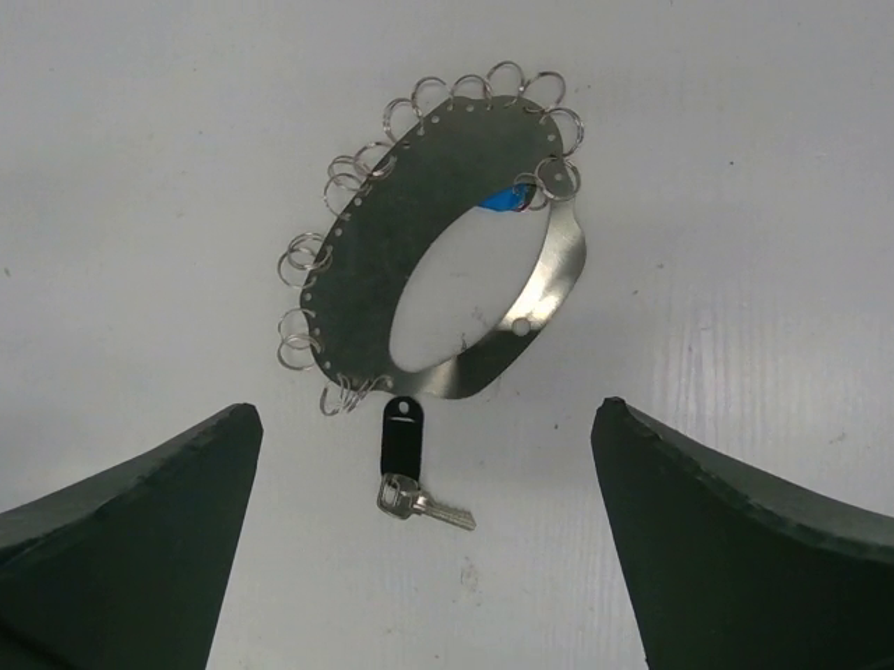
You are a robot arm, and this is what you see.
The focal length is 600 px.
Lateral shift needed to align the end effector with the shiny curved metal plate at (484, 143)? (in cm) Right: 2.8 centimeters
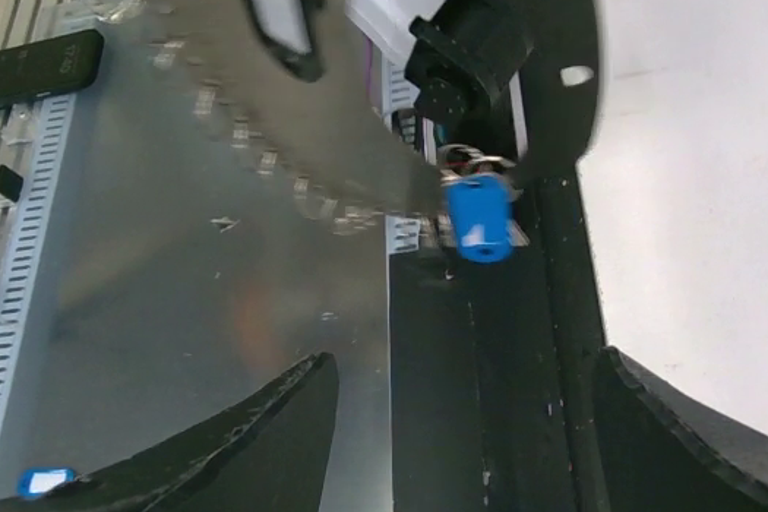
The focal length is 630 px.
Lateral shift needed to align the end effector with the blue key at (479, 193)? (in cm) Right: 0.4 centimeters
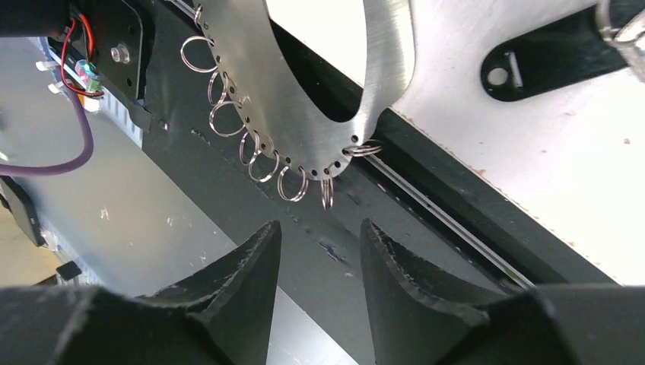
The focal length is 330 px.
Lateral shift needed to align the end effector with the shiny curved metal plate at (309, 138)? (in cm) Left: 0.6 centimeters
